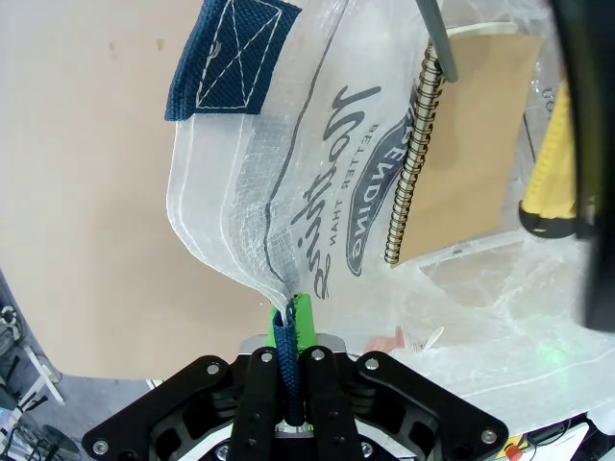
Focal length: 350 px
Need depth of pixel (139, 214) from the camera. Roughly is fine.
343 millimetres

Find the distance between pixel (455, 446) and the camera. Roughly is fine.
73 millimetres

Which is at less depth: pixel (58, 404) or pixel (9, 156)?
Pixel (9, 156)

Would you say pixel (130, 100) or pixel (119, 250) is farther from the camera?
Pixel (119, 250)

